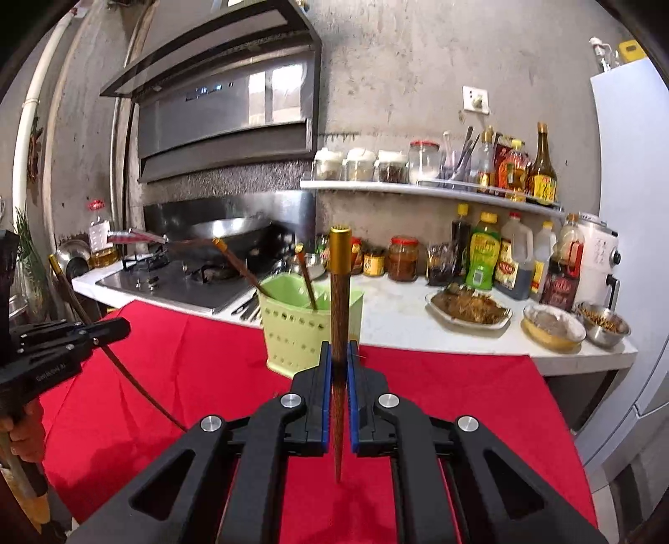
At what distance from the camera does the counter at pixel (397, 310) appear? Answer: I'd say 607 mm.
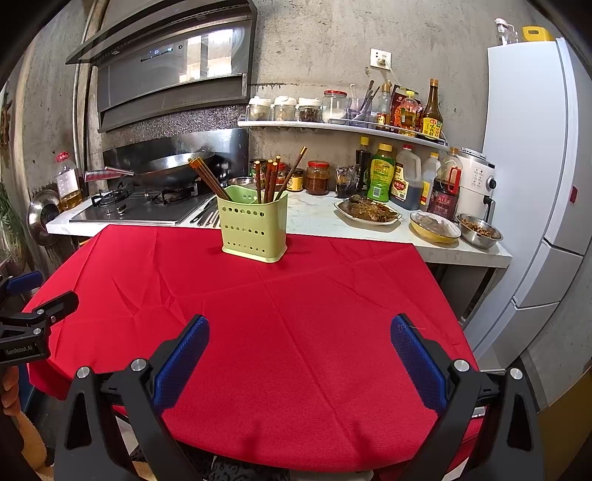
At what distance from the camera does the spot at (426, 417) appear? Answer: I'd say 204 mm.
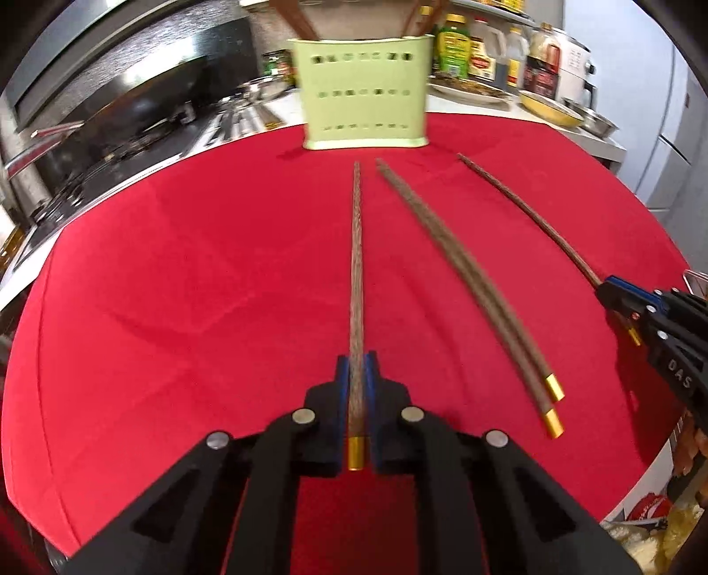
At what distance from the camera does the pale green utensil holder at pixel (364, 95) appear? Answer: I'd say 223 mm.
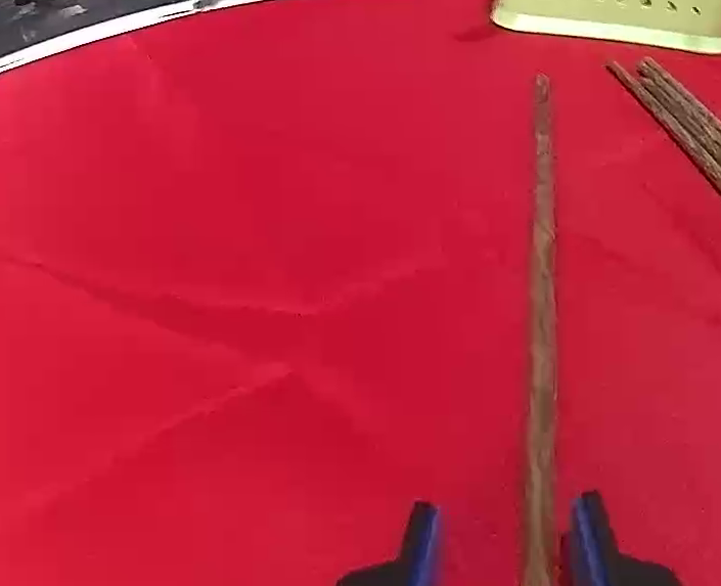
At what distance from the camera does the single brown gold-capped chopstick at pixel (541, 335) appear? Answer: I'd say 168 mm.
